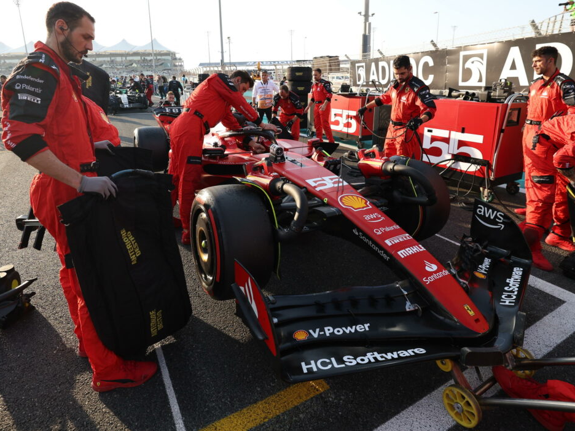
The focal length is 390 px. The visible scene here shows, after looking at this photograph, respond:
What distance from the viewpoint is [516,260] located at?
2406 mm

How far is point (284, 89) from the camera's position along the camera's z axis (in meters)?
9.08

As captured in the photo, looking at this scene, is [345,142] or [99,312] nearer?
[99,312]

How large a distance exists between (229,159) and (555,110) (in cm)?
349

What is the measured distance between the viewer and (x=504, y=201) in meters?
5.29

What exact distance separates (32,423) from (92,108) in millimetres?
1845

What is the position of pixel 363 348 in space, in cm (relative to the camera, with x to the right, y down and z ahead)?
(38, 66, 195)

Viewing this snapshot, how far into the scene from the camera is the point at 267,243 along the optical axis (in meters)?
2.60

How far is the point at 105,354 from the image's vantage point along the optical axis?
2186 millimetres

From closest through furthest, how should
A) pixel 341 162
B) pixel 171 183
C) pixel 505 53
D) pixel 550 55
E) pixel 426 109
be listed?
pixel 171 183 < pixel 341 162 < pixel 550 55 < pixel 426 109 < pixel 505 53

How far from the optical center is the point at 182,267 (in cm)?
236

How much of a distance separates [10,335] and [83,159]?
143cm

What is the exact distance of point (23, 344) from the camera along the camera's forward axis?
8.49 ft

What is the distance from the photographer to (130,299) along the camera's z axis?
2.17 metres

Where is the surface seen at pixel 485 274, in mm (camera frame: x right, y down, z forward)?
(1219, 365, 2371)

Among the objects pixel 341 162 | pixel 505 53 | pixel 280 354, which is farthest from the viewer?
pixel 505 53

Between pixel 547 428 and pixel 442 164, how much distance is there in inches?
183

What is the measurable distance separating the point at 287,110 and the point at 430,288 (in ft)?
25.3

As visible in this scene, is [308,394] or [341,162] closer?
[308,394]

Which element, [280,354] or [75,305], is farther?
[75,305]

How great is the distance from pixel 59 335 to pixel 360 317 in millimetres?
1982

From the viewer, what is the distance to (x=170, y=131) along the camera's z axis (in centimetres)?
416

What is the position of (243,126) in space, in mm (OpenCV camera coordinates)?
(-554, -1141, 5062)
